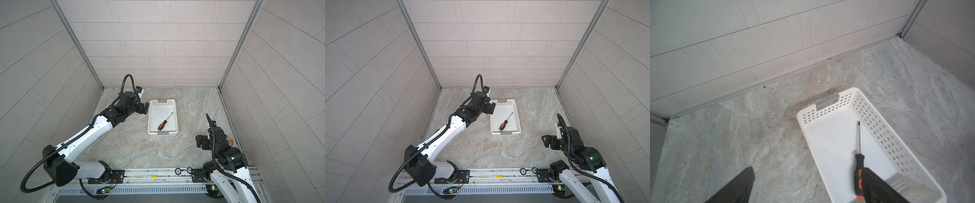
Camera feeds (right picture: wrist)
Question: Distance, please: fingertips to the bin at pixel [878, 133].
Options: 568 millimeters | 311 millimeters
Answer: 311 millimeters

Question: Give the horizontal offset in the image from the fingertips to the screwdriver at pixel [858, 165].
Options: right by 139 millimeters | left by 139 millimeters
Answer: right by 139 millimeters

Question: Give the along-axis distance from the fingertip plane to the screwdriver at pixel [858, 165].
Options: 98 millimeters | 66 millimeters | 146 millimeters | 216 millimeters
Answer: 146 millimeters

